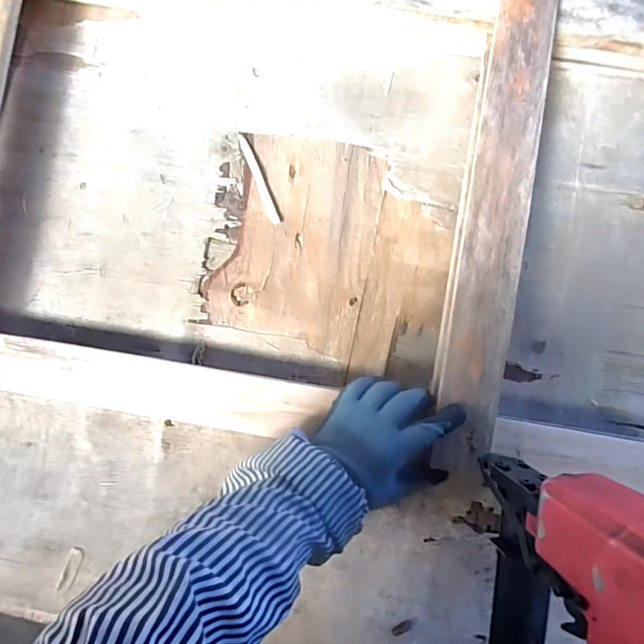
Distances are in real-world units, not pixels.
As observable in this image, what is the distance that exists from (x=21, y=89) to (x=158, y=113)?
0.17 meters

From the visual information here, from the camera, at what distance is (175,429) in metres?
0.52

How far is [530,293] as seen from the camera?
51.7 centimetres

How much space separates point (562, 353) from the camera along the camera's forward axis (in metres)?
0.51

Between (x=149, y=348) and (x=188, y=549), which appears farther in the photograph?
(x=149, y=348)

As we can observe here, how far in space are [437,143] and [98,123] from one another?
0.40 metres

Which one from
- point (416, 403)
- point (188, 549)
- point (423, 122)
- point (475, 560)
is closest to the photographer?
point (188, 549)

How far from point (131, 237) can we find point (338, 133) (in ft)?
0.89

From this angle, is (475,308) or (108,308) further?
(108,308)

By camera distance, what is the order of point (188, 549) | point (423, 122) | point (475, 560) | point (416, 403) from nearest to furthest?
1. point (188, 549)
2. point (416, 403)
3. point (475, 560)
4. point (423, 122)

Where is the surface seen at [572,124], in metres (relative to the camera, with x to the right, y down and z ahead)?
(0.294, -0.231, 0.537)

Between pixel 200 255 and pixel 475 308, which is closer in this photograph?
pixel 475 308

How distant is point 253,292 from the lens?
0.53 meters

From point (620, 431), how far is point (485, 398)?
0.575 ft

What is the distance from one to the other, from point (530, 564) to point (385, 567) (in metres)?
0.20

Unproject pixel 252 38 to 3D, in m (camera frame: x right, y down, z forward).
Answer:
(-0.084, -0.342, 0.554)

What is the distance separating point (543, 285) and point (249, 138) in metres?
0.38

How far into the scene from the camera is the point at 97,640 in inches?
8.31

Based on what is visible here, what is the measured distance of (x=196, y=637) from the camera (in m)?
0.23

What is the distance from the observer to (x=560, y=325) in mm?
514

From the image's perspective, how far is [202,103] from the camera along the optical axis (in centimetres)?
54.7

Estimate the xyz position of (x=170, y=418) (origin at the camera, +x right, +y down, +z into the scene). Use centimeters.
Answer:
(-17.0, 10.9, 51.6)

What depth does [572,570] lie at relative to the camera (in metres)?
0.29
